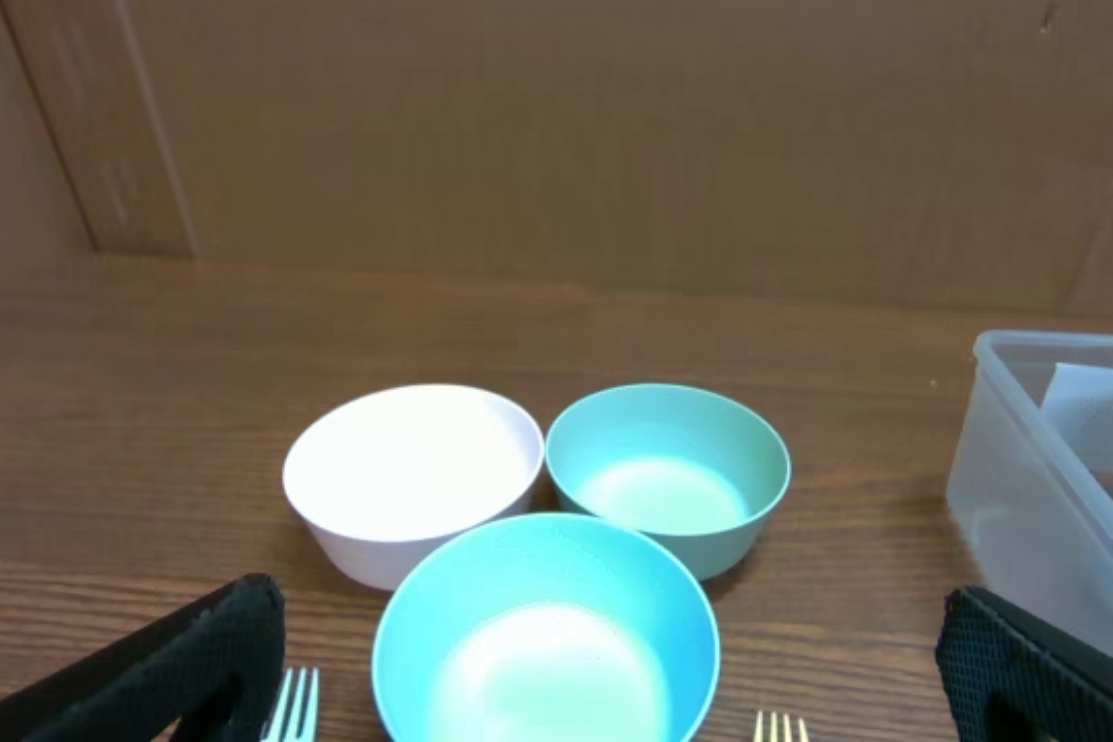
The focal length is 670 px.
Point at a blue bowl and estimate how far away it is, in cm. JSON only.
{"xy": [545, 642], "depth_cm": 27.8}
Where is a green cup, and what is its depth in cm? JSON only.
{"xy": [668, 462], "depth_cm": 38.6}
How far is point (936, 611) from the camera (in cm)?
31.0
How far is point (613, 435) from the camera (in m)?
0.379
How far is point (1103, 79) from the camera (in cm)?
50.9
